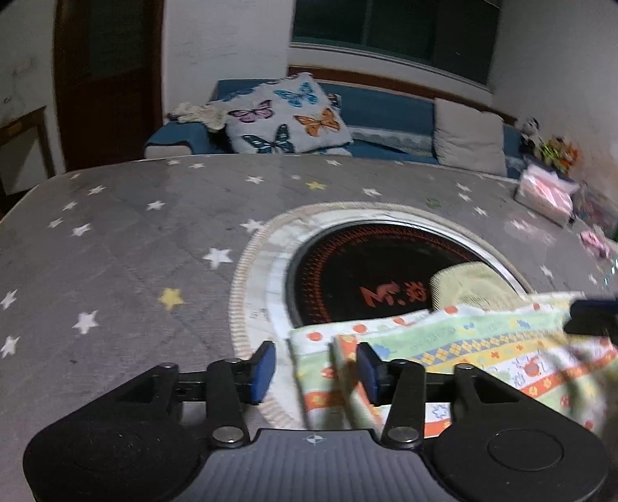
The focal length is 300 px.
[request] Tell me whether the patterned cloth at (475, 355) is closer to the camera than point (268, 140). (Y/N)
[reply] Y
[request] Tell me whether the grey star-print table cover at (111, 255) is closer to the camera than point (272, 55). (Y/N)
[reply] Y
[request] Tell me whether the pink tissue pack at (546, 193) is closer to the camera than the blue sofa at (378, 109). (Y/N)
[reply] Y
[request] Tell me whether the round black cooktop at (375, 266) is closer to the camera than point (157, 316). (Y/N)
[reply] N
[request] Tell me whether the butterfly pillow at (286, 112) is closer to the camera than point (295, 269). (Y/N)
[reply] N
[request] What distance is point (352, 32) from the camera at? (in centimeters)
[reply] About 206.0 cm
